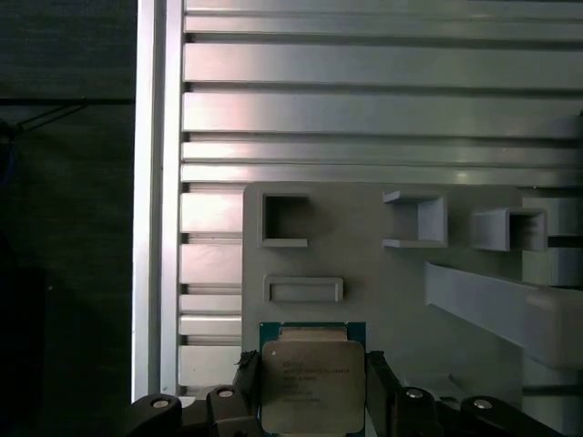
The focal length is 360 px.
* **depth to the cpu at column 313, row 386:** 14.7 cm
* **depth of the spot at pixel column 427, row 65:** 28.8 cm
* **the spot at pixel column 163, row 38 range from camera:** 28.8 cm
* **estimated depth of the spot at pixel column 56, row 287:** 110.1 cm
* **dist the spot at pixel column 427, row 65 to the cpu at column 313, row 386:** 25.9 cm
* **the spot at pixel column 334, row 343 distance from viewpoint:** 14.9 cm
